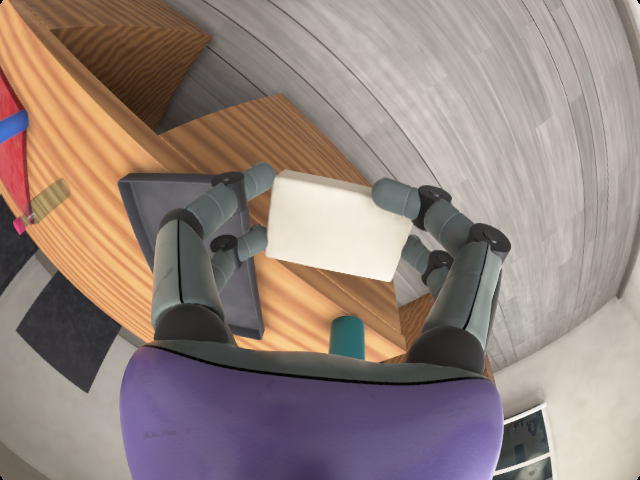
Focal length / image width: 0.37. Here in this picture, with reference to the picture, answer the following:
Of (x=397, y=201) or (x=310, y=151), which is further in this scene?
(x=310, y=151)

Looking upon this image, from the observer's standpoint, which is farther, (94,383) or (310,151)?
(94,383)

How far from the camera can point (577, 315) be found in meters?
1.589

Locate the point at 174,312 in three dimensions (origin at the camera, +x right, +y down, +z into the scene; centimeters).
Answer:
(-3.3, 1.6, 4.5)

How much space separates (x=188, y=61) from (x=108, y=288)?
87.1 cm

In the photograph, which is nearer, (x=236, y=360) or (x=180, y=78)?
(x=236, y=360)

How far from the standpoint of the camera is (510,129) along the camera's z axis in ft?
2.462

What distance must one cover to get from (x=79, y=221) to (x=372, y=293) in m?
0.618

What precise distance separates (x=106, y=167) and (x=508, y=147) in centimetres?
133.8

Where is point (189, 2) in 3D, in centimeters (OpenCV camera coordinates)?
(-54.0, -98.4, 52.8)

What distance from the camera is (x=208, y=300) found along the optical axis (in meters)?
0.052

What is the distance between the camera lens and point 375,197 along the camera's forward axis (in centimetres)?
10.7

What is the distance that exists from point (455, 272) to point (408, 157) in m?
0.986

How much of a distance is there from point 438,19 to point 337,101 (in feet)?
1.792

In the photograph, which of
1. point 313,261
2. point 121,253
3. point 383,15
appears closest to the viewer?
point 313,261

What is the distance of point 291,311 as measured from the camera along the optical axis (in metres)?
0.370

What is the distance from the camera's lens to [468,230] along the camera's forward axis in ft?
0.248

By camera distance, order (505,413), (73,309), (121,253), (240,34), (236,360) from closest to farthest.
(236,360), (121,253), (240,34), (73,309), (505,413)

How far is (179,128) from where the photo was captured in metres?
0.282

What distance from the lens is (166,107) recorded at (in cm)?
82.7

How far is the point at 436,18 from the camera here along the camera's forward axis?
0.541 meters

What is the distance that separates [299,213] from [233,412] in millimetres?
110

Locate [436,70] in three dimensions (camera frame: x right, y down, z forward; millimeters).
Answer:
(445, -647, 678)
